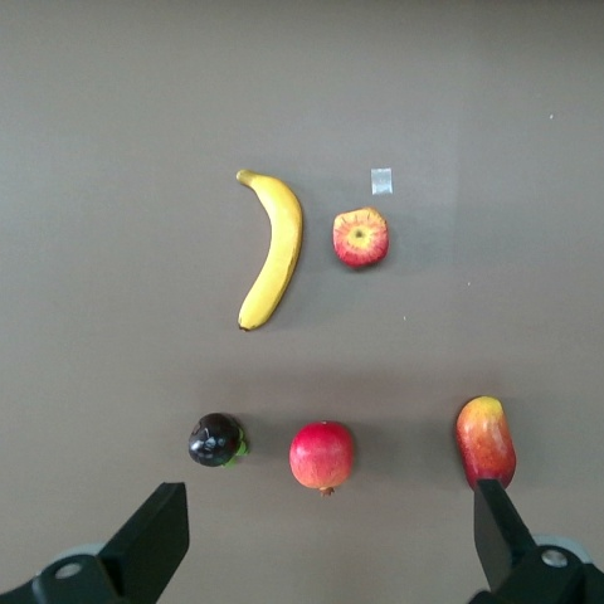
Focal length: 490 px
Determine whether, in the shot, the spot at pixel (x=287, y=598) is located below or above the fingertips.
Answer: below
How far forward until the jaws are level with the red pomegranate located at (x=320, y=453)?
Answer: 375 mm
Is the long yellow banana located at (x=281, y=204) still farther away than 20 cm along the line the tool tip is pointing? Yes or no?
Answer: yes
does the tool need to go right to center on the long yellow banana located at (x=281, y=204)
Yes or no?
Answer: no
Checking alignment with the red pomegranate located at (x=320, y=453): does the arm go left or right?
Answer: left
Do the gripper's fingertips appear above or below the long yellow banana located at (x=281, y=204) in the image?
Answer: below
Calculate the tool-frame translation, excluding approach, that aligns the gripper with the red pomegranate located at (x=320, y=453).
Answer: left by 41 mm and down by 136 mm
